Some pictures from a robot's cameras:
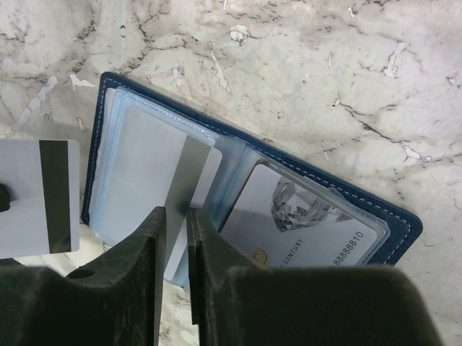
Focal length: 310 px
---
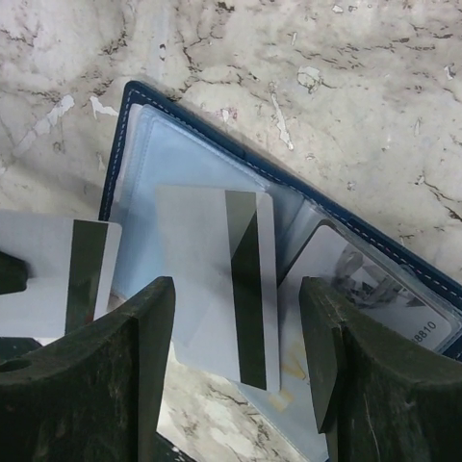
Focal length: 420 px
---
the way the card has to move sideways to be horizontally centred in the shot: right.
